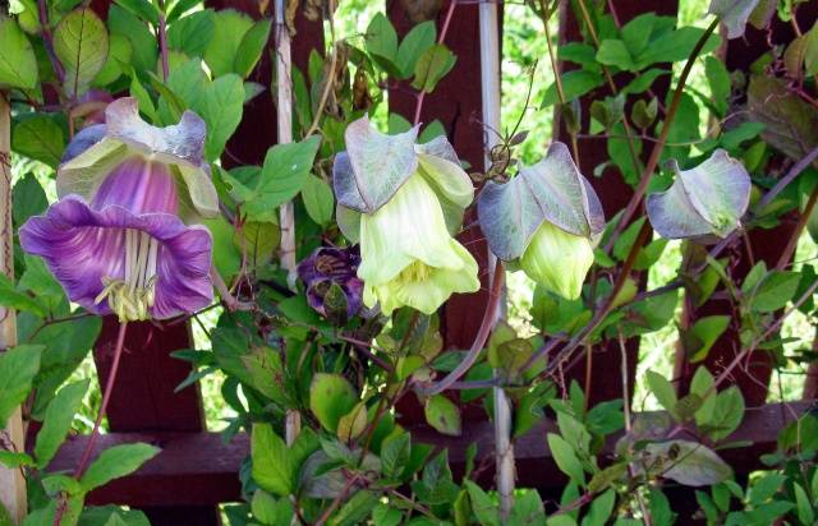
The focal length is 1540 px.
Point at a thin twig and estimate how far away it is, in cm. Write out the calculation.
Position in the image: (661, 141)
Edges: (610, 250), (717, 18)
Span in the image = √((717 − 610)² + (250 − 18)²) = 255 px
True span ≈ 8.6 cm
Distance = focal length × true span / span in the image = 1540 × 8.6 / 255 = 51.9 cm
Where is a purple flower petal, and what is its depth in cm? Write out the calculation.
Position in the image: (104, 254)
Edges: (19, 231), (208, 275)
Span in the image = √((208 − 19)² + (275 − 231)²) = 194 px
True span ≈ 5.4 cm
Distance = focal length × true span / span in the image = 1540 × 5.4 / 194 = 42.9 cm
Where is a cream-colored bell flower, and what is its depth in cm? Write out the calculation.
Position in the image: (413, 252)
Edges: (403, 184), (422, 312)
Span in the image = √((422 − 403)² + (312 − 184)²) = 129 px
True span ≈ 3.4 cm
Distance = focal length × true span / span in the image = 1540 × 3.4 / 129 = 40.6 cm
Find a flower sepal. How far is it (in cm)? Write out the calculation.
Position in the image: (143, 147)
Edges: (67, 148), (208, 165)
Span in the image = √((208 − 67)² + (165 − 148)²) = 142 px
True span ≈ 3.9 cm
Distance = focal length × true span / span in the image = 1540 × 3.9 / 142 = 42.3 cm
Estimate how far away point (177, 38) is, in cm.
54.4
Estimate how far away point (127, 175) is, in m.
0.422
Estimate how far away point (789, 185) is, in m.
0.637
